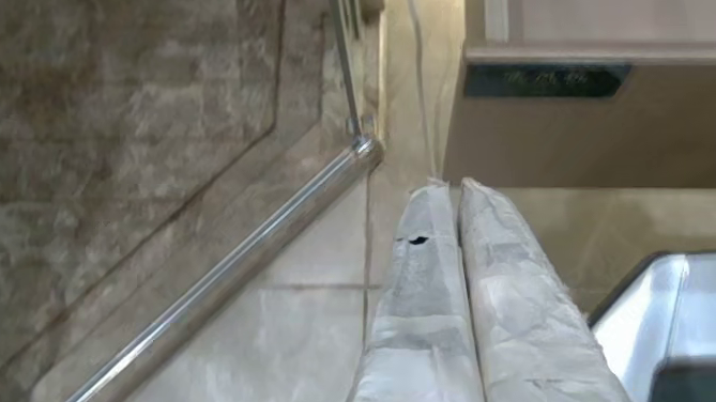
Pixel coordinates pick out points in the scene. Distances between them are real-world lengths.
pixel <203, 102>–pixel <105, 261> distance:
204 mm
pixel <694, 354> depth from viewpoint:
501 mm
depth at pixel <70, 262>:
732 mm
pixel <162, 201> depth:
754 mm
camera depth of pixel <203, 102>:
794 mm
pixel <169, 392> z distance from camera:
705 mm
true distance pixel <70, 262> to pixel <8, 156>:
140 mm
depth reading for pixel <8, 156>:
768 mm
